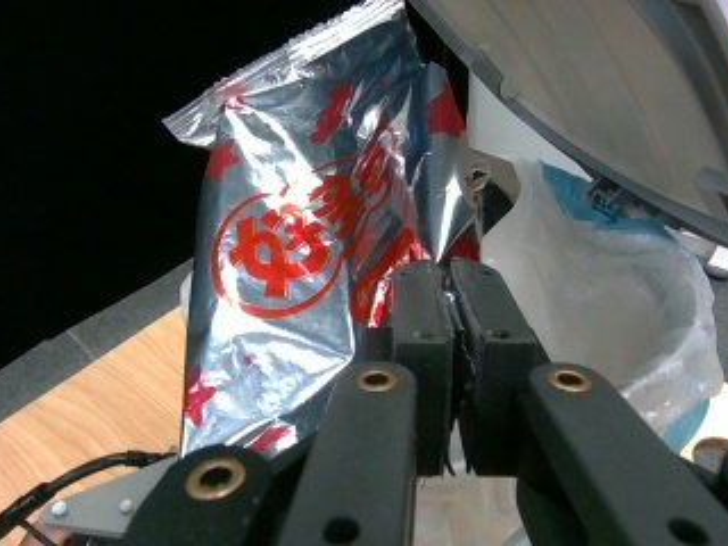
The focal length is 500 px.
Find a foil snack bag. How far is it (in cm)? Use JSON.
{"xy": [328, 128], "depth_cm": 15.7}
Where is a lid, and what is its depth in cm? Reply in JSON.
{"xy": [626, 76], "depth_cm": 15.5}
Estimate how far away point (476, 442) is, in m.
0.080
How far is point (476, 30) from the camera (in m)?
0.239
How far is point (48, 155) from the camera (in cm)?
111.9
